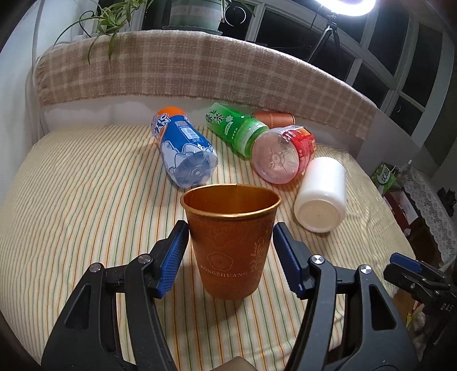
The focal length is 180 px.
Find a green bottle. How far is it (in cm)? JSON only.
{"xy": [238, 129], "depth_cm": 28.0}
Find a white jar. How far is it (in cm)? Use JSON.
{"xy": [319, 207], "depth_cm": 19.2}
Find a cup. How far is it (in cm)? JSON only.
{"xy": [230, 219], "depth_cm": 9.7}
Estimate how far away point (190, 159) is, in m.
0.195
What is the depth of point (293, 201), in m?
0.260
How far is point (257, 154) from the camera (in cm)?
26.8
